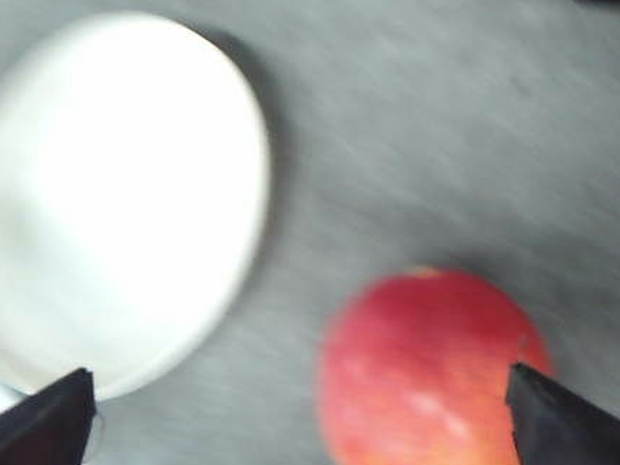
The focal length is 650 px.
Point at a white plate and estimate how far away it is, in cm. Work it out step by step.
Position in the image: (112, 185)
Opposite edges: (96, 394), (119, 15)
Size in the image = sqrt((119 - 96)**2 + (394 - 15)**2) = 380 px
True size ~ 20.2 cm
Distance from the camera = focal length * true size / size in the image = 650 * 20.2 / 380 = 34.6 cm
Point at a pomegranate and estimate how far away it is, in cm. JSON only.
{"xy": [421, 349], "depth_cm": 20.4}
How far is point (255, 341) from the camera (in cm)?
30.6
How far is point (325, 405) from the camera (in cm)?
22.5
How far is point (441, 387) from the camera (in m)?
0.20
